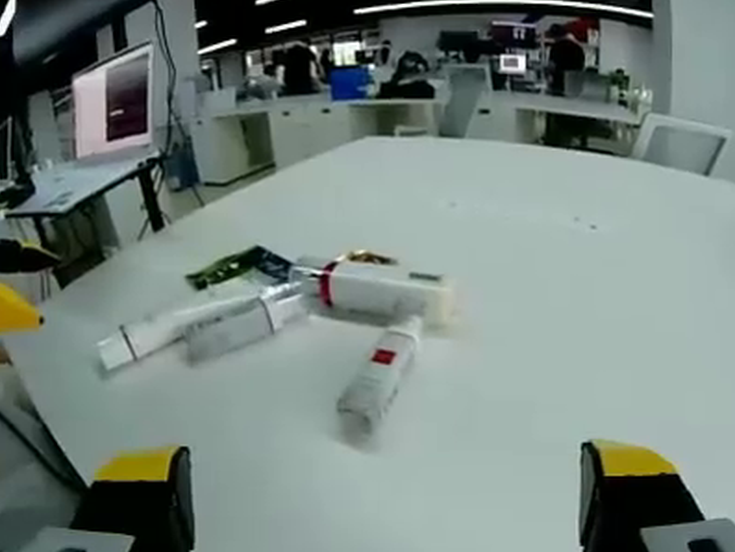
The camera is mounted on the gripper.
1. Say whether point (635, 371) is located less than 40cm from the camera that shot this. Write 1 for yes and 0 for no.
1
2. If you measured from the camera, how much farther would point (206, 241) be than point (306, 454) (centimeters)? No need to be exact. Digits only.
35
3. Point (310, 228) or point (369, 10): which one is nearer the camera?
point (310, 228)
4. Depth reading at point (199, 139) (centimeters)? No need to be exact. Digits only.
350
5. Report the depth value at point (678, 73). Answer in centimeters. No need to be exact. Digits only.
168
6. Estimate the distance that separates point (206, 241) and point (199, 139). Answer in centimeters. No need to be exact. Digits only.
349
